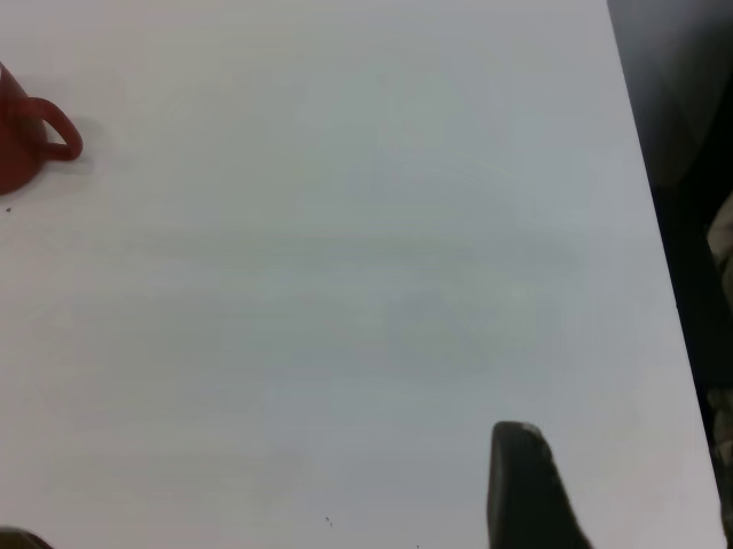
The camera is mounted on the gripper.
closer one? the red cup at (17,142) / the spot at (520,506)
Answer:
That would be the spot at (520,506).
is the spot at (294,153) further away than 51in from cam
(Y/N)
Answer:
N
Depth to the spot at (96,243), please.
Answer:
That's 55.0cm.
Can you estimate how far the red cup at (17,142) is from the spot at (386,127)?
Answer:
Roughly 29.4cm in a straight line.
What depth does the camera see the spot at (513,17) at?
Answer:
67.1cm.
